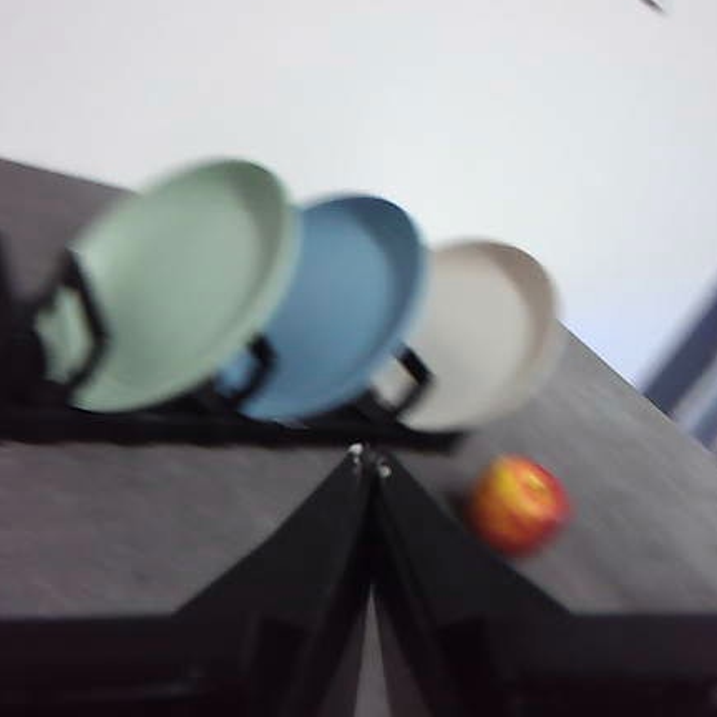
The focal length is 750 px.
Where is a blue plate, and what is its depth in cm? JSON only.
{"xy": [344, 317], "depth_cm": 55.8}
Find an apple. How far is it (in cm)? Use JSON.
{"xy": [517, 505], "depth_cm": 55.1}
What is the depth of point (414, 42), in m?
0.931
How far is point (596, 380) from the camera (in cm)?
103.7
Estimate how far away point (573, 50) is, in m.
1.048
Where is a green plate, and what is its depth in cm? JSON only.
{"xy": [185, 264], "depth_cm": 52.3}
